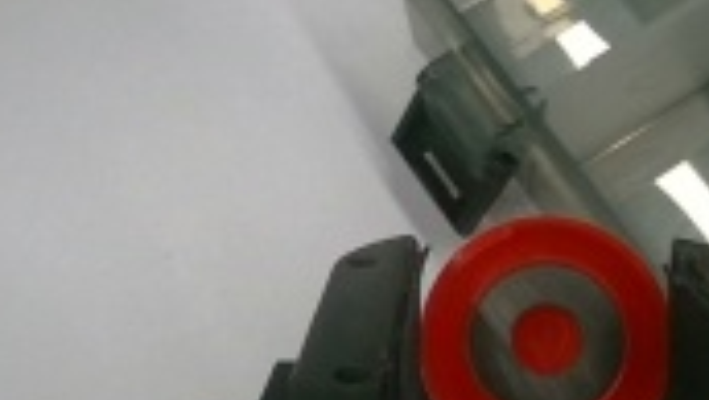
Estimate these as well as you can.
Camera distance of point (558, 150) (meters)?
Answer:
0.153 m.
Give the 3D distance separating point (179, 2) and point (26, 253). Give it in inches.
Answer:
2.7 in.
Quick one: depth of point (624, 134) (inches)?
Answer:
7.5 in.
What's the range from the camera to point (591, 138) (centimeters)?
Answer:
18.2 cm.
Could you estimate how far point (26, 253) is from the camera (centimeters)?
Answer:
20.8 cm.
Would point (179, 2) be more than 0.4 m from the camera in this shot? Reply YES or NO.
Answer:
NO.
